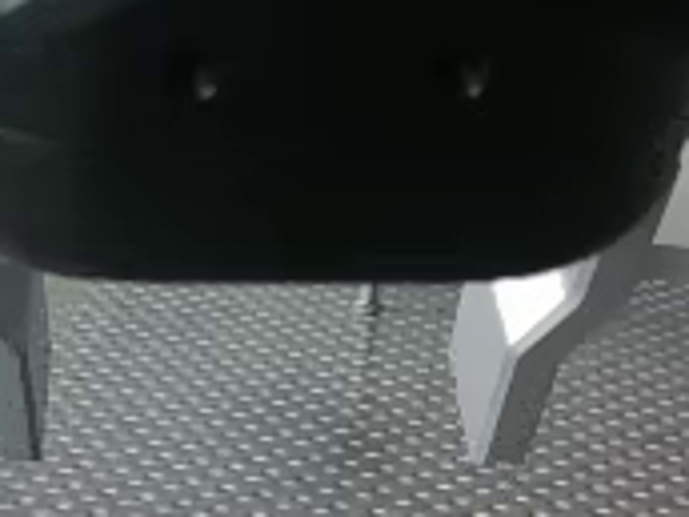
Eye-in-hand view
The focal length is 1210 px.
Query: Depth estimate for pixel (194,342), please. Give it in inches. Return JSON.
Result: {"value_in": 30.6}
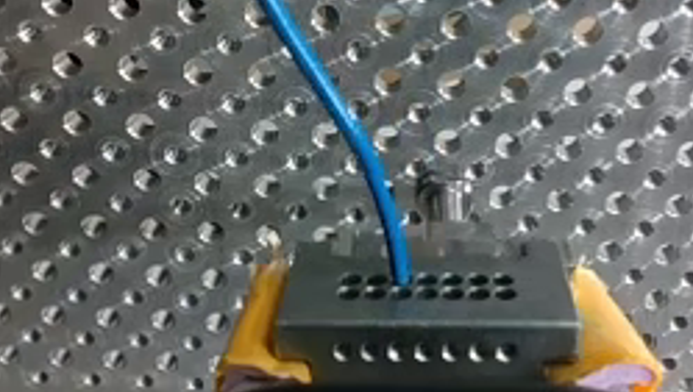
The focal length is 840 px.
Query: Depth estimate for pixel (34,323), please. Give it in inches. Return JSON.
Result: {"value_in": 12.9}
